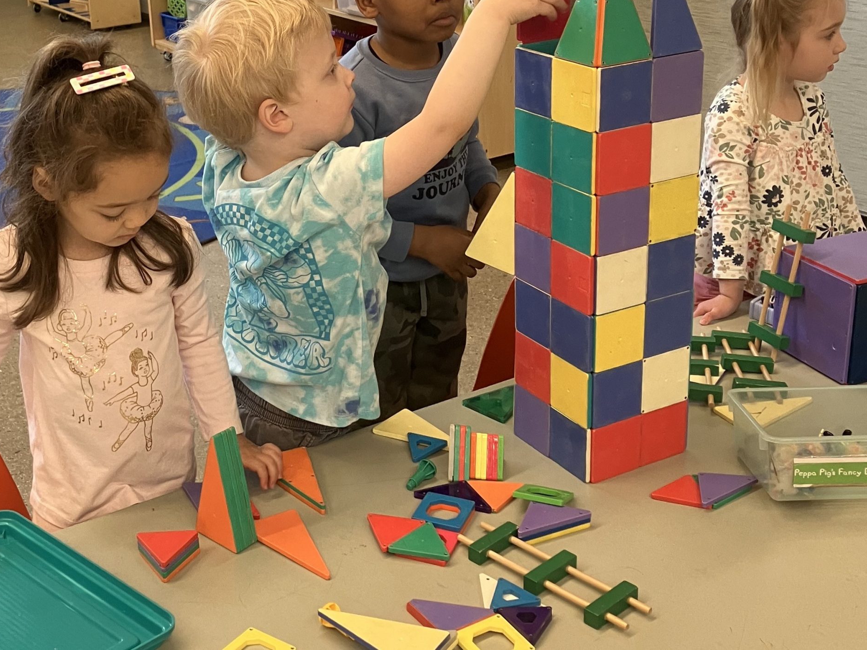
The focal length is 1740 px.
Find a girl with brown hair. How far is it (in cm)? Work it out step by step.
Position in the image: (88, 300)
Edge pixels: (81, 37), (92, 516)
Size in pixels = √((92 - 81)² + (516 - 37)²) = 479 px
Actual size ≈ 58.8 cm
Depth = focal length × actual size / size in pixels = 1740 × 58.8 / 479 = 213.6 cm
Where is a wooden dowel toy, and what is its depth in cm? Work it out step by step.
Position in the image: (570, 568)
Edge pixels: (482, 524), (653, 609)
Size in pixels = √((653 - 482)² + (609 - 524)²) = 191 px
Actual size ≈ 19.8 cm
Depth = focal length × actual size / size in pixels = 1740 × 19.8 / 191 = 180.4 cm
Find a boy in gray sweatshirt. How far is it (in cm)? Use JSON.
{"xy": [384, 105], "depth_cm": 250.6}
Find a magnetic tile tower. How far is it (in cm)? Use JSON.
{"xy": [609, 224], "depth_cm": 187.7}
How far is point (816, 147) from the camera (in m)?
2.70
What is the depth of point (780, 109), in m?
2.72
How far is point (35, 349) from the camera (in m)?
2.14
